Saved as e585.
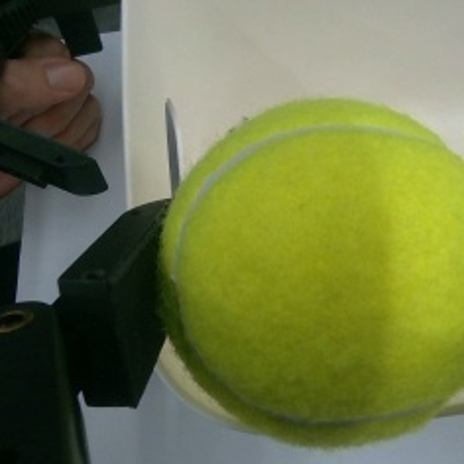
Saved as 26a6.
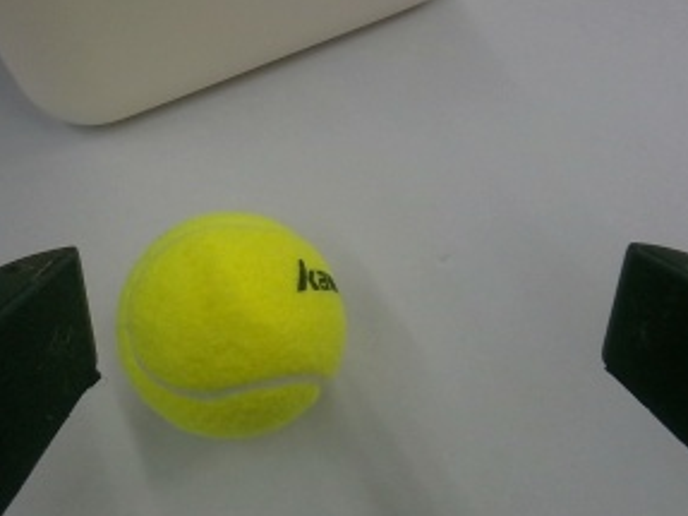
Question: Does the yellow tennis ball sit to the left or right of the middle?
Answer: Left

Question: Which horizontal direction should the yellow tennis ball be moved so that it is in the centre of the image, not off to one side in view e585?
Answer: Left

